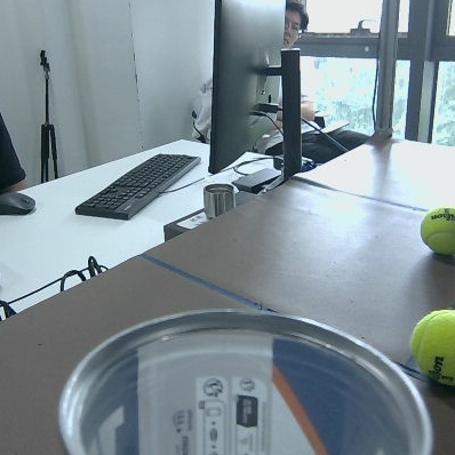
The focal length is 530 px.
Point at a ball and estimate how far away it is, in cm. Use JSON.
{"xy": [450, 344], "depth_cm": 47.1}
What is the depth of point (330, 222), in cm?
85.7
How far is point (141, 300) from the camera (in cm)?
66.3
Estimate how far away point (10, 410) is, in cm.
49.0
